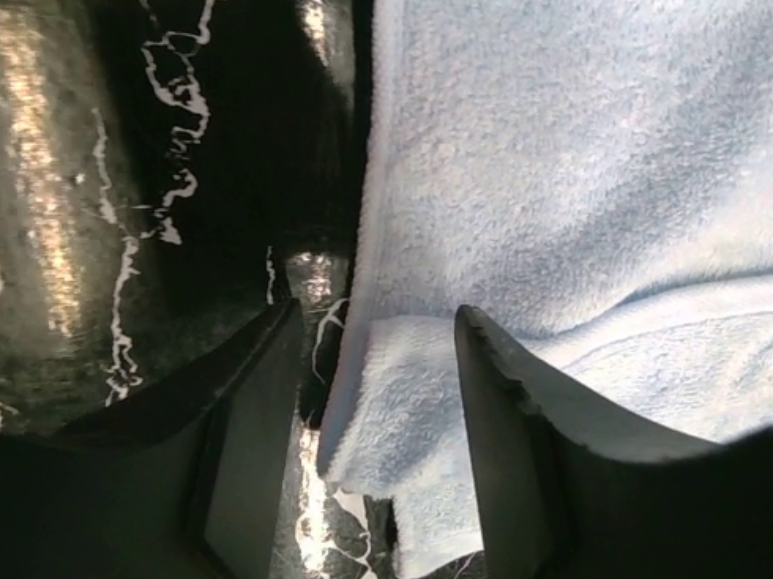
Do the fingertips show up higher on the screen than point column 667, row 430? yes
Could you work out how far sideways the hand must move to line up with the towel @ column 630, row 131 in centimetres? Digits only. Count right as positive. +6.4
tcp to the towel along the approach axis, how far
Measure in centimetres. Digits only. 4.0
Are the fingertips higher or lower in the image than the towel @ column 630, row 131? lower
